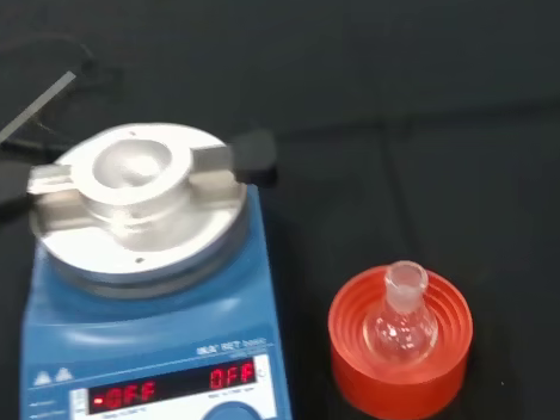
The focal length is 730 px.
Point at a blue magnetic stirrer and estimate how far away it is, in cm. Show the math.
Position in the image: (151, 323)
Edge pixels: (24, 321), (274, 303)
Size in the image = √((274 - 24)² + (321 - 303)²) = 251 px
Actual size ≈ 15.8 cm
Distance = focal length × actual size / size in the image = 730 × 15.8 / 251 = 46.0 cm
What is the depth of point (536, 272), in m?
0.57
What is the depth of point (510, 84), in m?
0.73
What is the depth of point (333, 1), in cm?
84.5
